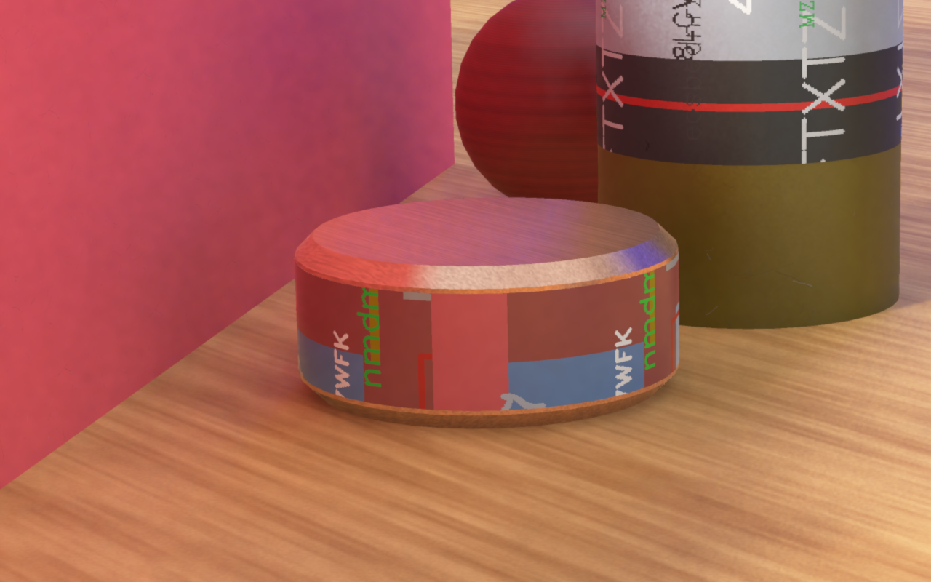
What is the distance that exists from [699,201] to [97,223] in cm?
15.1

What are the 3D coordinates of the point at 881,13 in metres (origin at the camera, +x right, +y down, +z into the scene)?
(0.100, -0.067, 0.638)

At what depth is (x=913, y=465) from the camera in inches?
20.74

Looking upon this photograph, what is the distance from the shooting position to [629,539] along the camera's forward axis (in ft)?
1.591

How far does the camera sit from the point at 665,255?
1.885 feet

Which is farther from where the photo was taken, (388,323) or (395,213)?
(395,213)

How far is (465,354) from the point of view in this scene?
552mm

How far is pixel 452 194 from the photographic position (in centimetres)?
82.3

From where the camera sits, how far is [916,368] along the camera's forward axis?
0.601m

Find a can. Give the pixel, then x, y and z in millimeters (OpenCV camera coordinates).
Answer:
(487, 311), at (5, 4, 550)

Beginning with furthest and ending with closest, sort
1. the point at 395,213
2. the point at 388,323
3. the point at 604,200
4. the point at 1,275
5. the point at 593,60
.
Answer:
1. the point at 593,60
2. the point at 604,200
3. the point at 395,213
4. the point at 388,323
5. the point at 1,275

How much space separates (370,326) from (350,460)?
0.111 ft

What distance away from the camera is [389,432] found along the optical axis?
0.559m

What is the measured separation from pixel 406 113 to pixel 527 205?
0.206 meters

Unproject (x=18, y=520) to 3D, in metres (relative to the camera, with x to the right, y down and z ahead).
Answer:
(-0.085, 0.044, 0.505)

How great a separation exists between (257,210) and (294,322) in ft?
0.115

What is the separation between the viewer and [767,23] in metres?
0.625

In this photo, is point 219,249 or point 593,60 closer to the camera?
point 219,249
